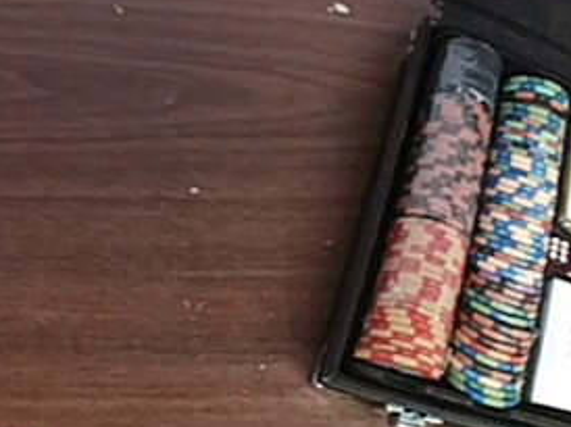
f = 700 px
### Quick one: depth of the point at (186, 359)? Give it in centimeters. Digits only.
31.4

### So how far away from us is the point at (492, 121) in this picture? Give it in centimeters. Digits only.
35.7

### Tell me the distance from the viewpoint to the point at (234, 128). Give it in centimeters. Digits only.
35.5

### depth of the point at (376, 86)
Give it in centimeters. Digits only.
38.2

